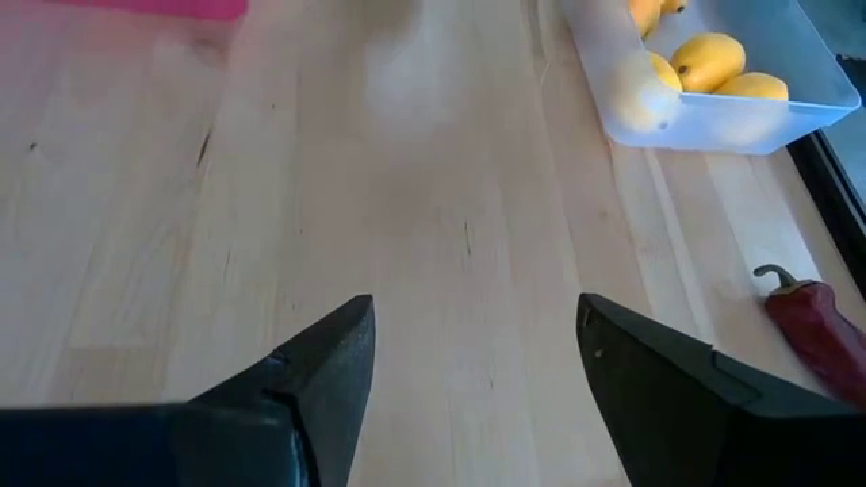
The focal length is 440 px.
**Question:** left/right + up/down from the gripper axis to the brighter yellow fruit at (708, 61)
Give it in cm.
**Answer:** right: 21.3 centimeters, then up: 6.8 centimeters

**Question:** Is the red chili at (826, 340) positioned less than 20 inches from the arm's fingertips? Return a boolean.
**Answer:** true

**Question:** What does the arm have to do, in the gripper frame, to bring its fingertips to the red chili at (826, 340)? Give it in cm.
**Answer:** right: 24.0 centimeters, then down: 10.0 centimeters, then forward: 14.2 centimeters

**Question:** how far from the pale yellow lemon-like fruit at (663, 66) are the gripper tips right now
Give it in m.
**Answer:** about 0.309 meters

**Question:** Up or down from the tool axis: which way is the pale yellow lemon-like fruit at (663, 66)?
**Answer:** up

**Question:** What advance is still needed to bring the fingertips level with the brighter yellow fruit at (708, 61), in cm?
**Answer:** about 28.6 centimeters

